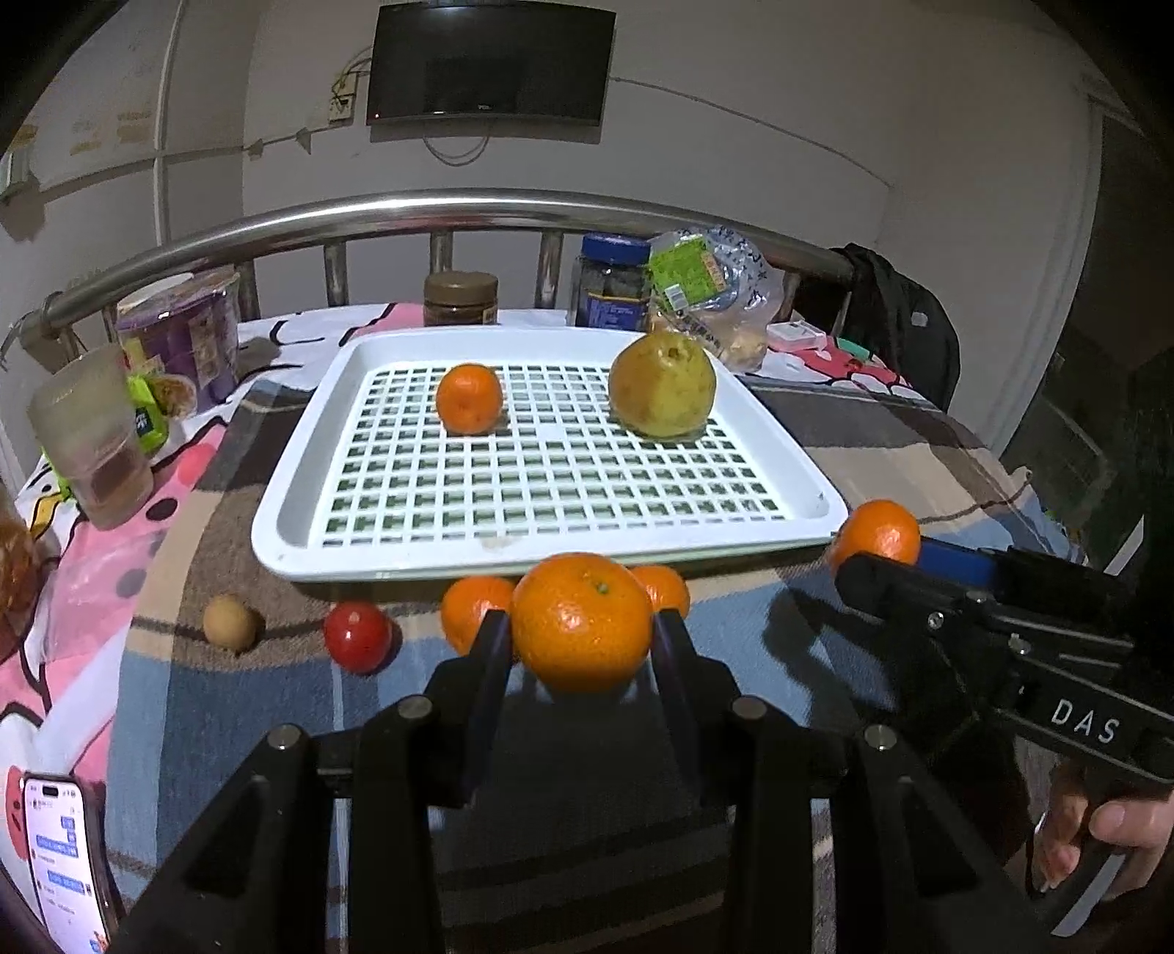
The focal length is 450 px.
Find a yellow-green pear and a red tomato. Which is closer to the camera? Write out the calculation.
Yellow-green pear: at (662, 382), depth: about 26.1 cm
Red tomato: at (358, 635), depth: about 15.4 cm
Depths: 15.4 < 26.1
Closer to the camera: red tomato
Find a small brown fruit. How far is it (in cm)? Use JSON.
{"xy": [231, 623], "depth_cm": 14.8}
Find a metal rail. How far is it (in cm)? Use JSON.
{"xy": [469, 209], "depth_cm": 45.4}
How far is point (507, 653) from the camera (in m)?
0.11
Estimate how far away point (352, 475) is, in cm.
23.7
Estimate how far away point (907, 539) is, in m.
0.12
